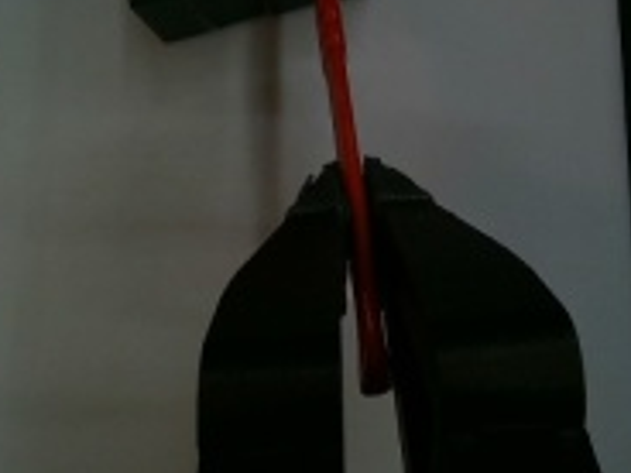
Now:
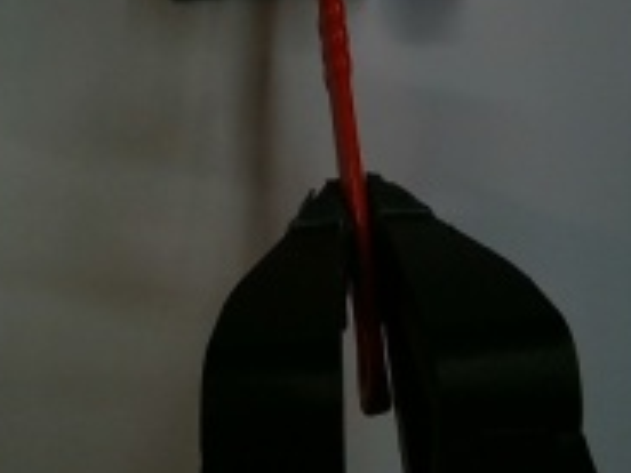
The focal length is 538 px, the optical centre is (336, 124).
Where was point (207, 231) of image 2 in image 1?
[213, 245]
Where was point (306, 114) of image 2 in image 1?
[293, 124]
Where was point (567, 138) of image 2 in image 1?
[538, 103]
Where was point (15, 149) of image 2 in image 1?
[38, 199]
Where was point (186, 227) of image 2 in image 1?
[194, 244]
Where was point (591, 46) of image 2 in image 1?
[553, 13]
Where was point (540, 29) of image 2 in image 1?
[502, 6]
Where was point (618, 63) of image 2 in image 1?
[581, 24]
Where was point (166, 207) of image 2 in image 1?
[174, 229]
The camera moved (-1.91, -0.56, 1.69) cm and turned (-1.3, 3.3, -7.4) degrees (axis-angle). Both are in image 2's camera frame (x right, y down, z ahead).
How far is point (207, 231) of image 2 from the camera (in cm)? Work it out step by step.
In image 1: (213, 245)
Lens distortion: small, but non-square pixels can throw off triangulation
Depth ≈ 20.1 cm
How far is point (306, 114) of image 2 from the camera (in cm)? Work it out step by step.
In image 1: (293, 124)
Lens distortion: small
Corrected for the turn = (293, 124) rotated by (1.3, -3.3, 7.4) degrees = (263, 104)
Disparity in x = 263 - 306 = -43 px
Pixels from centre = 263 - 336 = -73 px
Depth = (focal length · move right - pixels from centre · move ahead) / disparity = (538 · (-1.91) - (-73) · 1.69) / (-43) = (-1027.58 - (-123.37)) / (-43) = -904.21 / (-43) = 21.0 cm
